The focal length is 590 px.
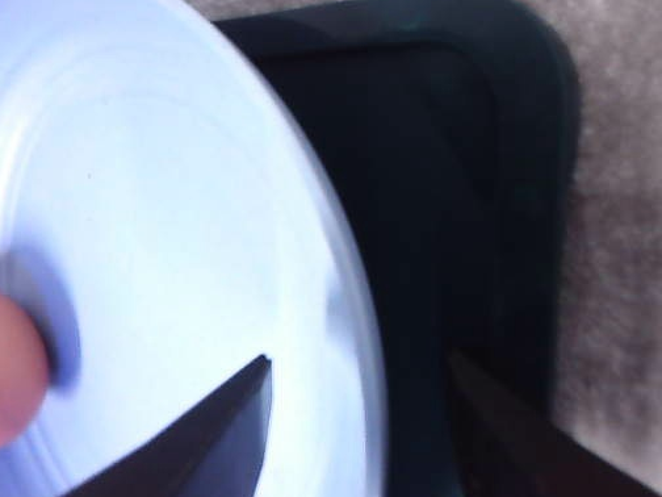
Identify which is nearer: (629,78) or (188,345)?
(629,78)

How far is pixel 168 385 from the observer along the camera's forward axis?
17.5 cm

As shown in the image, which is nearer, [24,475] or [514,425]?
[514,425]

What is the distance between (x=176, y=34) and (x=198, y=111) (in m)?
0.02

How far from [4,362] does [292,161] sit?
14.4cm

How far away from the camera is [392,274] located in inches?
5.04

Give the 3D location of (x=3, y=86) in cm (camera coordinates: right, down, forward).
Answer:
(-9.5, -4.7, 17.7)

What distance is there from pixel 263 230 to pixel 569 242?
0.220 ft

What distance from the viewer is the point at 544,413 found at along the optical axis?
4.46 inches

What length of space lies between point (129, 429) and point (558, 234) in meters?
0.15

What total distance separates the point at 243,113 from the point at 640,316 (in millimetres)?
90

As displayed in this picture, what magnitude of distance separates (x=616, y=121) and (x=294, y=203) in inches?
2.56

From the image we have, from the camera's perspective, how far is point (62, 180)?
7.28 inches

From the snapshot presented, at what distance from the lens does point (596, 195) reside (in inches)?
4.18

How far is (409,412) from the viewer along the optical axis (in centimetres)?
13.1

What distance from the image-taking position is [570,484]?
0.247ft

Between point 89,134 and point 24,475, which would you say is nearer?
point 89,134

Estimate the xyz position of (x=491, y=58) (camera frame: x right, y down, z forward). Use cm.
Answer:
(2.9, -3.4, 10.6)

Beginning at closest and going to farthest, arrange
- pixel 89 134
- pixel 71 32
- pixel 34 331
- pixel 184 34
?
1. pixel 184 34
2. pixel 71 32
3. pixel 89 134
4. pixel 34 331

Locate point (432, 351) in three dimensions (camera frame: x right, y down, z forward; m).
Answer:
(0.022, 0.022, 0.125)

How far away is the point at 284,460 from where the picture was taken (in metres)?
0.15

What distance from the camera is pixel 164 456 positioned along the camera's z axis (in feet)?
0.28

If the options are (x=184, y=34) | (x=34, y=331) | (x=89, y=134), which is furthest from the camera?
(x=34, y=331)
